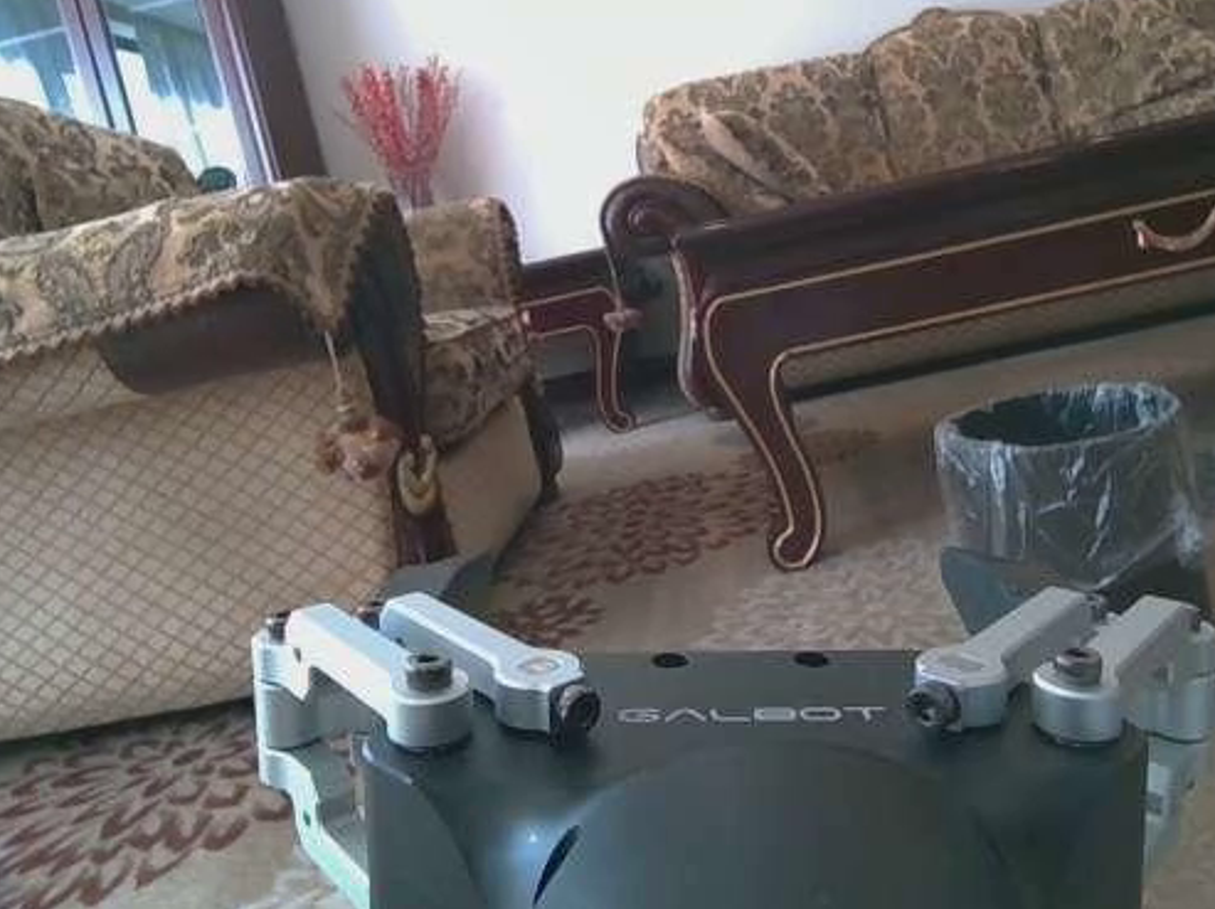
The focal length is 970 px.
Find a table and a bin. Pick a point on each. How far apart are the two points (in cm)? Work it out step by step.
Table: at (1036, 247), depth ~ 132.7 cm
Bin: at (1065, 476), depth ~ 83.4 cm
Difference in the image plane ~ 29.5 cm
Depth difference = 132.7 - 83.4 = 49.3 cm
Total distance = sqrt(difference in the image plane**2 + depth difference**2) = sqrt(29.5**2 + 49.3**2) = 57.5 cm
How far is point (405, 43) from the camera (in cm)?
337.8
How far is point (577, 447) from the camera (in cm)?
258.9
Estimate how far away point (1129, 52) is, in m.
2.876
